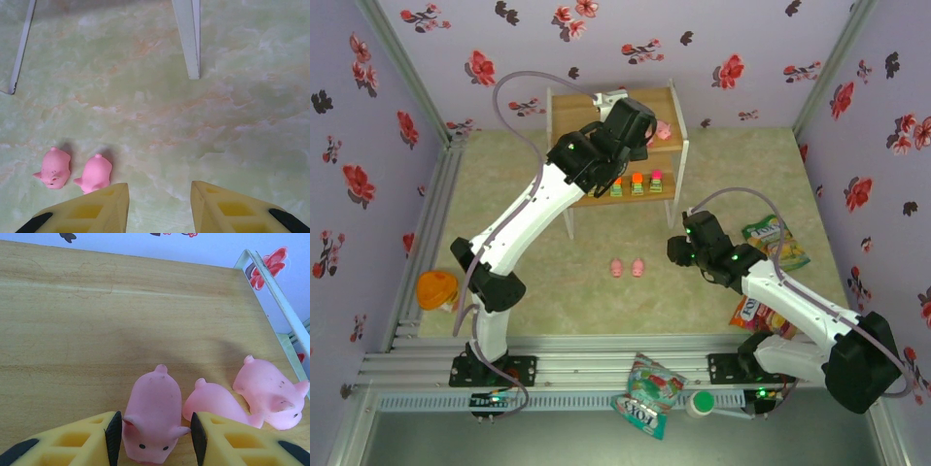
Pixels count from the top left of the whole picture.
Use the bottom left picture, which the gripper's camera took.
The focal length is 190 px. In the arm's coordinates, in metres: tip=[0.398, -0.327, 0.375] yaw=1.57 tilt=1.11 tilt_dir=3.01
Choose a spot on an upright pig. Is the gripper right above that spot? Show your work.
Upright pig: at (153, 403)
Going straight down, the gripper lands at: (157, 409)
Gap right in the picture ~ -0.003 m
Gap up in the picture ~ 0.002 m
Picture right, in the arm's axes = (cos(yaw), sin(yaw)) = (cos(1.57), sin(1.57)) = (0.001, 1.000)
Picture up, in the arm's axes = (-sin(yaw), cos(yaw)) = (-1.000, 0.001)
Move = gap right * picture right + gap up * picture up = -0.003 * (0.001, 1.000) + 0.002 * (-1.000, 0.001) = (-0.002, -0.003) m
Target = tip + move = (0.398, -0.327) + (-0.002, -0.003) = (0.396, -0.330) m
Length of the move = sqrt((-0.002)**2 + (-0.003)**2) = 0.004 m
Lined up (within 0.02 m)? 0.004 < 0.02, so yes
